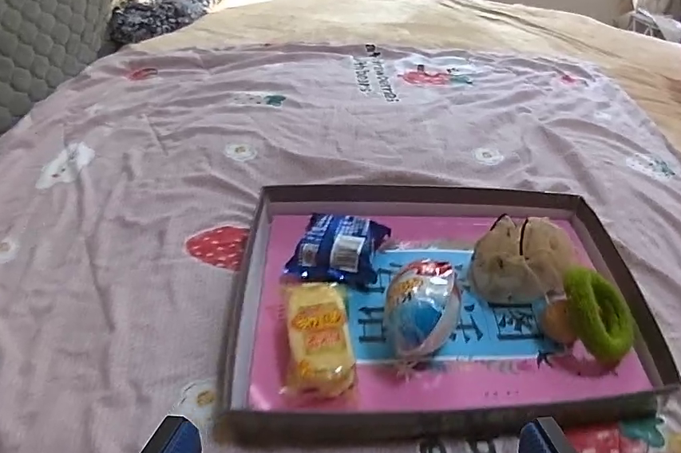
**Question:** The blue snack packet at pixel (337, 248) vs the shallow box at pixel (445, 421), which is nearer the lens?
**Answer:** The nearer one is the shallow box.

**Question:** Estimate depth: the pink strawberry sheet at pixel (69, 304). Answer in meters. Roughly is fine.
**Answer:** About 0.35 m.

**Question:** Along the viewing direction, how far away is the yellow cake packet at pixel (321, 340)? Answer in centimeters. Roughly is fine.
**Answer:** Roughly 31 cm from the viewpoint.

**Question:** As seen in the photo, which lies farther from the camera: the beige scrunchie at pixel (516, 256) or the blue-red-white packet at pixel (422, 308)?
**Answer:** The more distant is the beige scrunchie.

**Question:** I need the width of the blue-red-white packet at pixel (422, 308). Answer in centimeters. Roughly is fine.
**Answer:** Around 5 cm across.

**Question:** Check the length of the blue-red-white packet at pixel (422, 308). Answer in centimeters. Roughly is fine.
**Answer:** Maybe 7 cm.

